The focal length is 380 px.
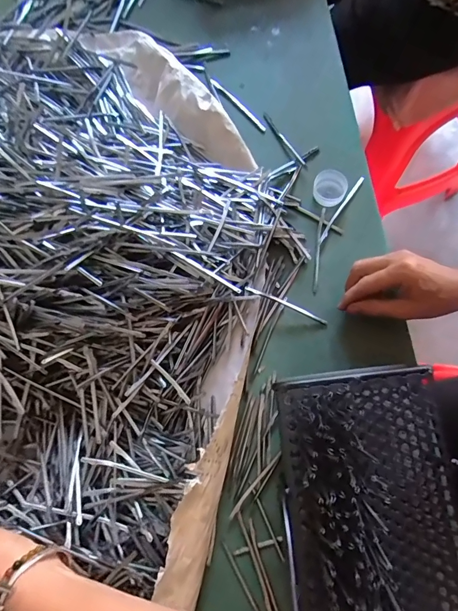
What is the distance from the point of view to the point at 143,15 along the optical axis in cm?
57.3

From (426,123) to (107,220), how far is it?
0.677 metres

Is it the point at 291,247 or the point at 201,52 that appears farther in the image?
the point at 201,52

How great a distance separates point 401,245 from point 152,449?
1.066m

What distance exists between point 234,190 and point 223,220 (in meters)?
0.071

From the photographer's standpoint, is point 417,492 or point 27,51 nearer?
point 417,492

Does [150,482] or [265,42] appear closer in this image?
[150,482]

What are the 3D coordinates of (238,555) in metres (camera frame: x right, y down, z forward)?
(0.012, 0.263, 0.392)

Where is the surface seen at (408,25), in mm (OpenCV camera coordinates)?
(283, -436, 572)

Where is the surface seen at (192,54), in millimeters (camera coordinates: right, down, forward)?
(-48, -345, 529)

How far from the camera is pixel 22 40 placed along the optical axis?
1.765ft

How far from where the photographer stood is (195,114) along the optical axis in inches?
18.25

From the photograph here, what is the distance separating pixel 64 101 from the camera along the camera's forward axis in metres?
0.516

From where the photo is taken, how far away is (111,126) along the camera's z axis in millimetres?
488

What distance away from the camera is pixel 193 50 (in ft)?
1.734

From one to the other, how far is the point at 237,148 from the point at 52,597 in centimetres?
47.0

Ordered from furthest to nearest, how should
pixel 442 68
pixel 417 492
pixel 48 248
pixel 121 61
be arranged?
1. pixel 442 68
2. pixel 121 61
3. pixel 48 248
4. pixel 417 492

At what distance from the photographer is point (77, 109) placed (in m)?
0.499

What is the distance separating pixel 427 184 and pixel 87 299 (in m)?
0.940

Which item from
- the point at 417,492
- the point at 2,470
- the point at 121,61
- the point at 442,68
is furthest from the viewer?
the point at 442,68

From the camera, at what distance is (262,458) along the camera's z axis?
40.7 centimetres

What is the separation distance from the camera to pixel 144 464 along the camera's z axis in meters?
0.394

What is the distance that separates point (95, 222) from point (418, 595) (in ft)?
1.425
